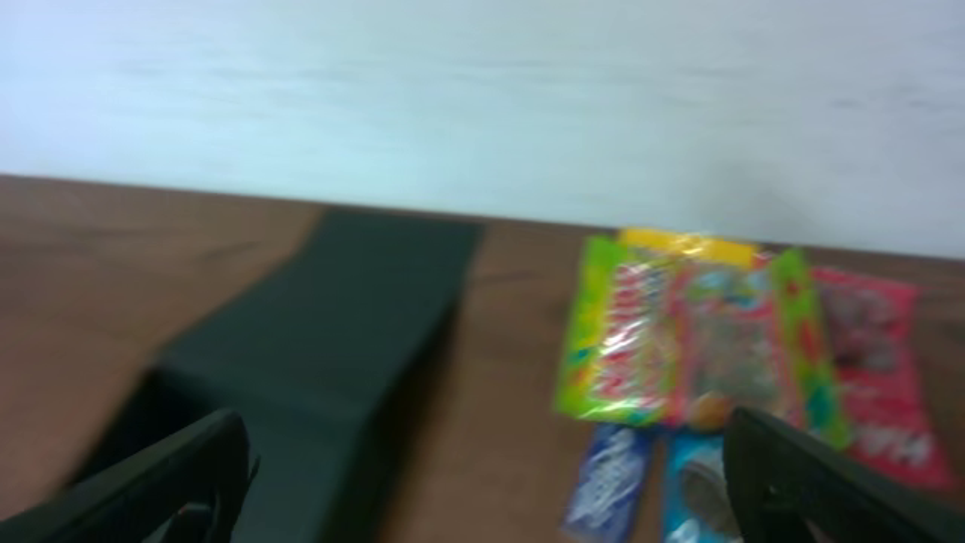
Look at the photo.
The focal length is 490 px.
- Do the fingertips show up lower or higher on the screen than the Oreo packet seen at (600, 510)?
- higher
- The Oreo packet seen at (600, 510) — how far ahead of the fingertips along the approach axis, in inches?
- 6.0 in
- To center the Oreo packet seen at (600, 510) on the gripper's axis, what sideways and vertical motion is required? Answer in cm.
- right: 7.9 cm, down: 20.4 cm
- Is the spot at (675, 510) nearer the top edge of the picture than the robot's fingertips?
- no
